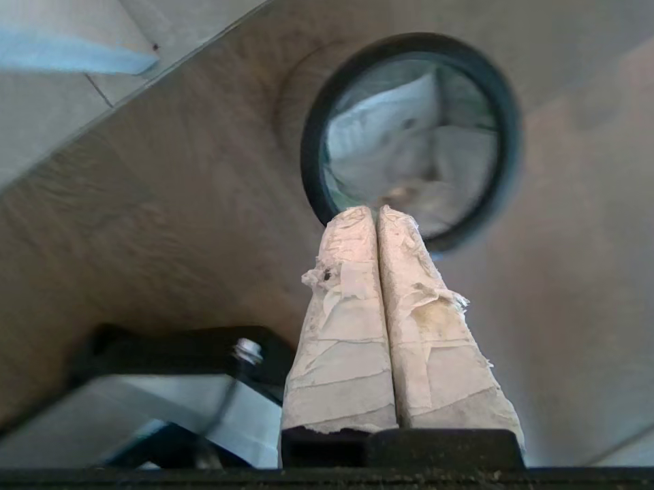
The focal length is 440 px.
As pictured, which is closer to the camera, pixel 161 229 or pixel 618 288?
pixel 161 229

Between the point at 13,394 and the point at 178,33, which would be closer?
the point at 178,33

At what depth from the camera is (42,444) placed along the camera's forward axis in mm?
528

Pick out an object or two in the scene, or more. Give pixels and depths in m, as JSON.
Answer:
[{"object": "trash bag", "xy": [406, 143], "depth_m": 0.532}]

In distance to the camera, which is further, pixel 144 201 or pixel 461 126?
pixel 144 201

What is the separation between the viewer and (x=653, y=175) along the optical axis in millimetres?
786

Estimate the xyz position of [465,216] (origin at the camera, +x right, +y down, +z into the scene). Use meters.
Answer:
(0.140, -0.028, 0.442)

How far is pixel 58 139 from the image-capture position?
659 mm

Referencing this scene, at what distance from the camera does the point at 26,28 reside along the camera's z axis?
31.6cm

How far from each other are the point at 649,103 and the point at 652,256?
30.5cm

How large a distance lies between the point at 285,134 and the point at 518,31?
39.4 centimetres

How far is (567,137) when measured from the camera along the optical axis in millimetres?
743

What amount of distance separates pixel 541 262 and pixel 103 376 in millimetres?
757

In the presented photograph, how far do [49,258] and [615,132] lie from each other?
97.5 centimetres

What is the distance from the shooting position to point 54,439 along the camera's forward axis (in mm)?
528

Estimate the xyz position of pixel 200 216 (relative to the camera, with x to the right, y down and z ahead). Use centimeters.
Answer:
(-20.8, -4.6, 72.5)

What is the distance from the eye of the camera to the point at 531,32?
0.671 meters

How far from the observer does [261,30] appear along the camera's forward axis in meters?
0.652
